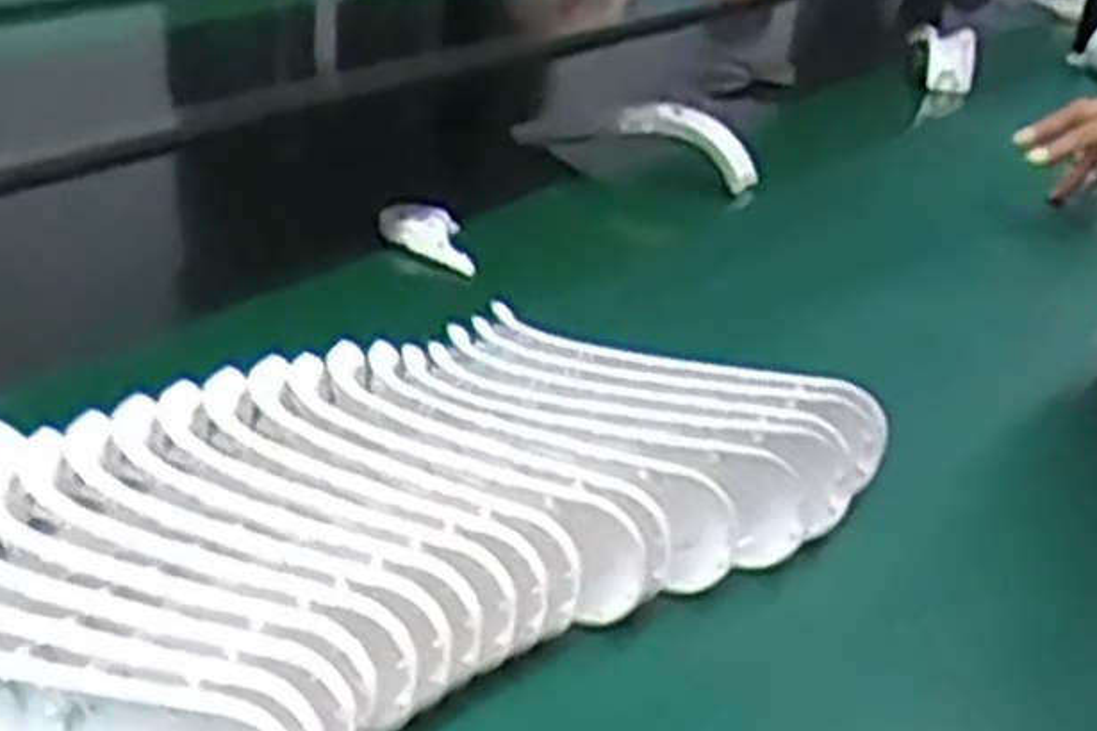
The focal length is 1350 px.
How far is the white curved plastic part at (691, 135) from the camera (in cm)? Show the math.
Opposite edges: (621, 110), (757, 187)
Actual size ~ 11.8 cm
Size in pixels = sqrt((757 - 621)**2 + (187 - 110)**2) = 156 px
Depth = focal length * actual size / size in pixels = 1350 * 11.8 / 156 = 102.1 cm
